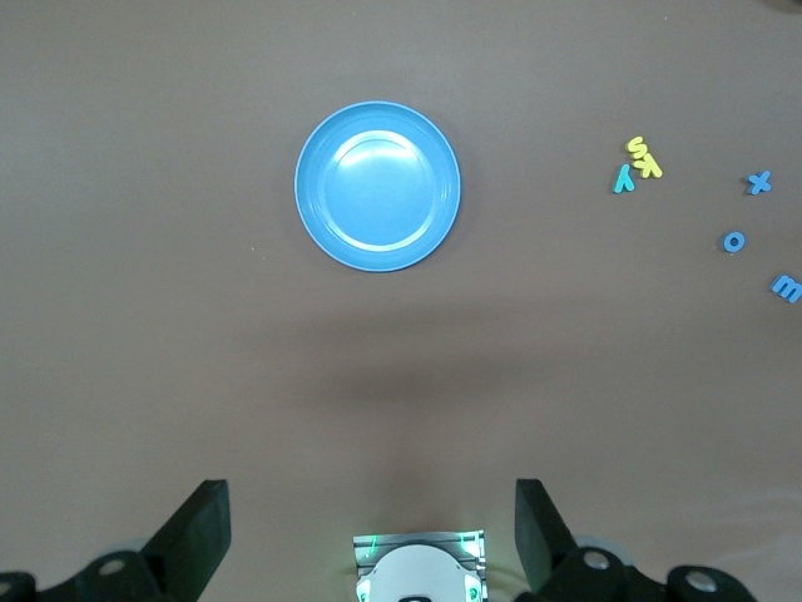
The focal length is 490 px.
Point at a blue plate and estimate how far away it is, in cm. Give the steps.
Position in the image: (377, 174)
Opposite edges: (317, 126), (436, 245)
Apparent size = sqrt((436 - 317)**2 + (245 - 126)**2) = 168 px
True size ~ 19.8 cm
Depth = focal length * true size / apparent size = 490 * 19.8 / 168 = 57.8 cm
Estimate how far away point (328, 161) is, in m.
0.58
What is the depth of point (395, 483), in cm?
69.7
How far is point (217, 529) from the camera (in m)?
0.14
